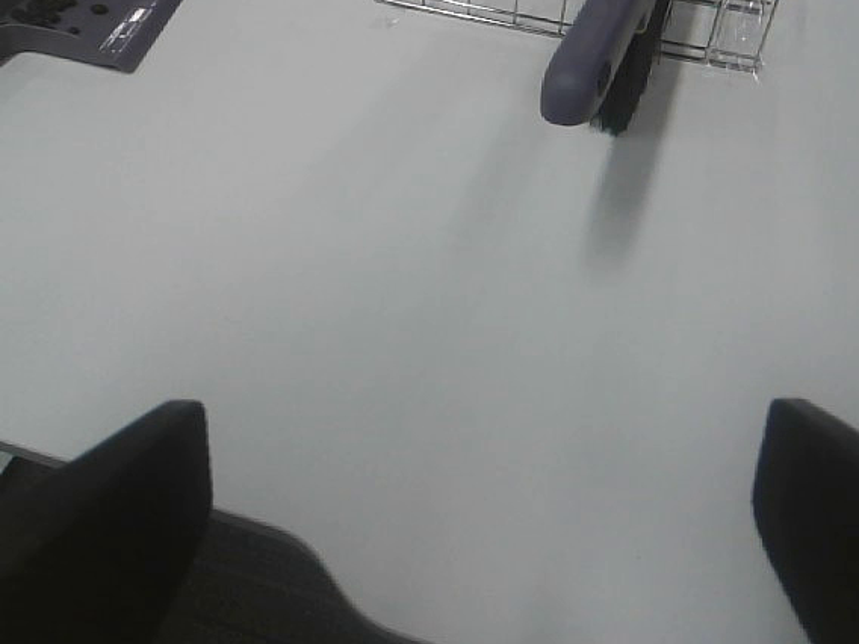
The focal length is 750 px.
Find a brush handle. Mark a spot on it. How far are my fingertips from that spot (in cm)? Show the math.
Where the fingertips would meet: pixel (485, 453), depth ≈ 12.0 cm
Brush handle: pixel (579, 74), depth ≈ 35.4 cm
Ahead = object depth - fingertip depth = 35.4 - 12.0 = 23.4 cm
Right of the fingertips ≈ 4.4 cm
Down from the fingertips ≈ -11.6 cm
Straight-line distance = √(ahead² + right² + down²) = √(23.4² + 4.4² + (-11.6)²) = 26.5 cm
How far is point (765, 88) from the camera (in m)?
0.553
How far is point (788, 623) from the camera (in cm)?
33.1
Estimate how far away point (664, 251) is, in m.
0.454
